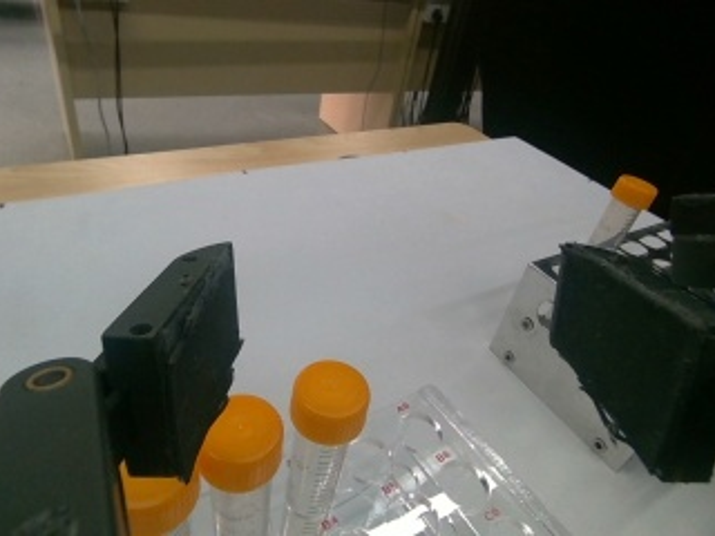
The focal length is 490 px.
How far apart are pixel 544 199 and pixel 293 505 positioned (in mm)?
460

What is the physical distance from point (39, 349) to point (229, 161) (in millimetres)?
299

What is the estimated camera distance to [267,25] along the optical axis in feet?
4.87

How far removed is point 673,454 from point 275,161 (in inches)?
19.69

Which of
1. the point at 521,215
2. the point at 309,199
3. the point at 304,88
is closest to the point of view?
the point at 309,199

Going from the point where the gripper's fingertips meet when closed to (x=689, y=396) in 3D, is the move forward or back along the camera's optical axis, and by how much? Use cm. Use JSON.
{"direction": "back", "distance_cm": 4.3}

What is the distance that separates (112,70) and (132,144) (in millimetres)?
547

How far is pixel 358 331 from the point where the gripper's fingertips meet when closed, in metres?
0.21

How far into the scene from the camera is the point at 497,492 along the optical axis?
167mm

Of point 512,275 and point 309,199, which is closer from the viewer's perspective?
point 512,275

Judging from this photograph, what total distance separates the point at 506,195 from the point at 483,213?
0.186 ft

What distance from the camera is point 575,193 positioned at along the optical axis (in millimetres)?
554

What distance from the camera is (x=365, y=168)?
514 millimetres

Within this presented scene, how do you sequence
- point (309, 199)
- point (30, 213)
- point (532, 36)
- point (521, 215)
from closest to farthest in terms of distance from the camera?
point (30, 213) → point (309, 199) → point (521, 215) → point (532, 36)

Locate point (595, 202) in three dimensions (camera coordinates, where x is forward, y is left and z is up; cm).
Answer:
(54.3, -26.4, 7.3)

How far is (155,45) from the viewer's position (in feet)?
4.49

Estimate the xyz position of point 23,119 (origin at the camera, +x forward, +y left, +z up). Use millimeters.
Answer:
(1990, 1413, 629)

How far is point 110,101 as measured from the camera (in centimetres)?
149.9

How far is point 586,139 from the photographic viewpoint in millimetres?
1248

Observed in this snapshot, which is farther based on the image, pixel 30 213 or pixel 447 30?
pixel 447 30

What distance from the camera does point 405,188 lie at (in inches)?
19.38

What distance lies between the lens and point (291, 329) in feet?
1.01

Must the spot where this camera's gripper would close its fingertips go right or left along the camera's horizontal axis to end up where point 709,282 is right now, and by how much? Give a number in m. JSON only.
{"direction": "right", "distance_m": 0.145}

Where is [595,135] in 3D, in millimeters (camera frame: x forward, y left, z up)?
(1220, -594, 333)

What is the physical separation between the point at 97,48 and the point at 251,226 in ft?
4.10

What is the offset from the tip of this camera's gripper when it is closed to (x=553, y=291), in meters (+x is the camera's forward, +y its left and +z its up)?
(0.162, -0.102, -0.007)

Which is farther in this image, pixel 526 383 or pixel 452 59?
pixel 452 59
